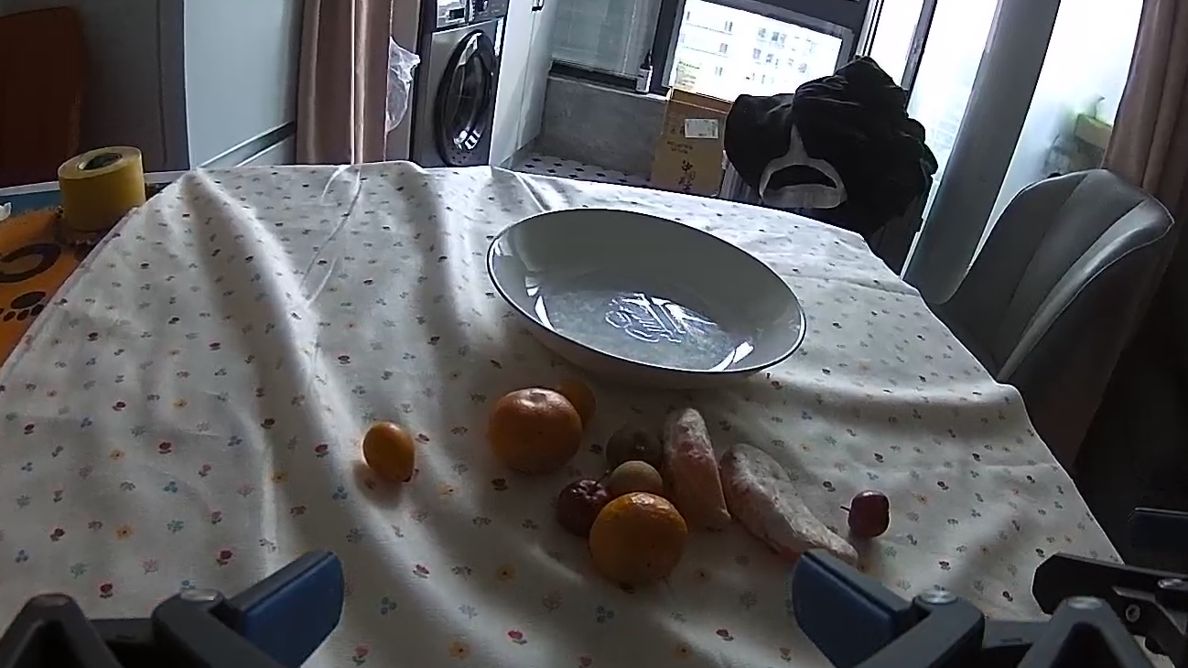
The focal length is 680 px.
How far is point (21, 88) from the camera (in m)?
0.741
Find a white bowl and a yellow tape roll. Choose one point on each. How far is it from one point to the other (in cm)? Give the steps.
White bowl: pixel (648, 300), depth: about 47.3 cm
Yellow tape roll: pixel (103, 185), depth: about 44.7 cm
Difference across the image: about 45.2 cm
Depth difference = 47.3 - 44.7 = 2.6 cm
Distance = sqrt(difference across the image^2 + depth difference^2) = sqrt(45.2^2 + 2.6^2) = 45.3 cm
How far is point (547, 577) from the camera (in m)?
0.277
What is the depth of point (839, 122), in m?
1.213
